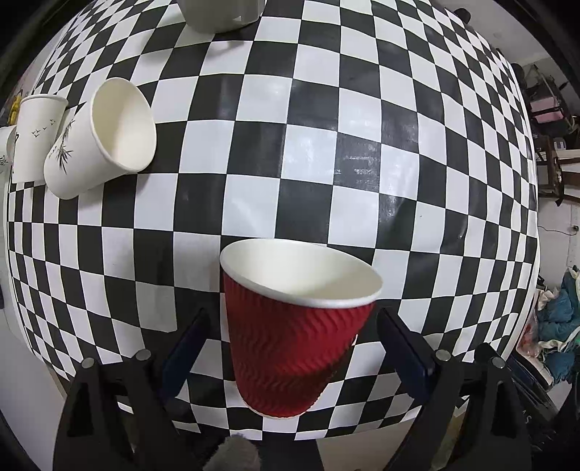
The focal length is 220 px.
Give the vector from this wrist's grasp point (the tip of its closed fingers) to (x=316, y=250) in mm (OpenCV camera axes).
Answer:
(18, -31, 26)

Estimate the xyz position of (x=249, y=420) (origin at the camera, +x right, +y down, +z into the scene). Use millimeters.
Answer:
(-45, 190, 182)

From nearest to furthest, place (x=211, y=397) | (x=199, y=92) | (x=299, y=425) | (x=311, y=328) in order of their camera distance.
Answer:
1. (x=311, y=328)
2. (x=199, y=92)
3. (x=211, y=397)
4. (x=299, y=425)

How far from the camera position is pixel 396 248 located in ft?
0.553

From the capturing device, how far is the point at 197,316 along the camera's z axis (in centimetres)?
9.9

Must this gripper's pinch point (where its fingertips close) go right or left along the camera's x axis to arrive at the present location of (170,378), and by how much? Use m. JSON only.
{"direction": "left", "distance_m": 0.042}

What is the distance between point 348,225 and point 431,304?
12.4 cm

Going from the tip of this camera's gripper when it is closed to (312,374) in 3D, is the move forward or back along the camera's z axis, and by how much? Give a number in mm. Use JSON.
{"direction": "back", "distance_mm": 37}

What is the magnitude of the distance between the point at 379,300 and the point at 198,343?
14.5 centimetres

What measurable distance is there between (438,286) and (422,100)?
0.183 metres

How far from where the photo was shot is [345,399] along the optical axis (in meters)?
0.192

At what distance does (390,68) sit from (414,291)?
0.696 feet

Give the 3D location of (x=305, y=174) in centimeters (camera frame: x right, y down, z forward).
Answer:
(1.0, -5.0, 15.1)

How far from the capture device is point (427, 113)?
155 mm

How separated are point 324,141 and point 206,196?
3.68 inches

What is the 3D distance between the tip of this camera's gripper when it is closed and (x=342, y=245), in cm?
6.1

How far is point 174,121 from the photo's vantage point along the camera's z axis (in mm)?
133

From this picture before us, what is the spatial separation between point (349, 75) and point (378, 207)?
116 mm

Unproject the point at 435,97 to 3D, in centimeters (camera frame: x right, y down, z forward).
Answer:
(14.6, -15.0, 15.3)

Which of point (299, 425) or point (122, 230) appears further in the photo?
point (299, 425)

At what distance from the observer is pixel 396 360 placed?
0.280ft

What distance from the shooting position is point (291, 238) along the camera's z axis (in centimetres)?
15.8

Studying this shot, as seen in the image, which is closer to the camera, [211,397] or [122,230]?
[122,230]

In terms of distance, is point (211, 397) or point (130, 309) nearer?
point (130, 309)

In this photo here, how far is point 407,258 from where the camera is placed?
0.171 meters

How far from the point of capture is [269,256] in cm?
14.5

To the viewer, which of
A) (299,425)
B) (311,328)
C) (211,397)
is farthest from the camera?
(299,425)
